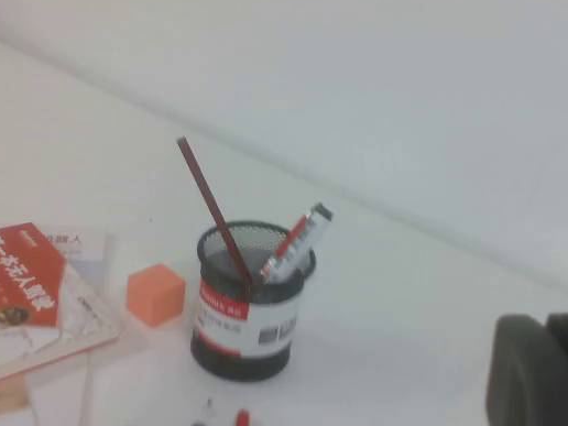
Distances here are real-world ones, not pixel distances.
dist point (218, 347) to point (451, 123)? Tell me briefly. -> Somewhere around 37.7 centimeters.
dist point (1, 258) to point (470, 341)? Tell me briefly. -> Somewhere around 43.5 centimeters.
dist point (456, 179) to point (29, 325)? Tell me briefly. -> Somewhere around 47.0 centimeters.
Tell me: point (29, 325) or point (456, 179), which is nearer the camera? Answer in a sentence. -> It's point (29, 325).
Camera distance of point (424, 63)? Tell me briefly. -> 72.1 centimeters from the camera.
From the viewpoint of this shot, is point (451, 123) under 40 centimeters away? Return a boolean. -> False
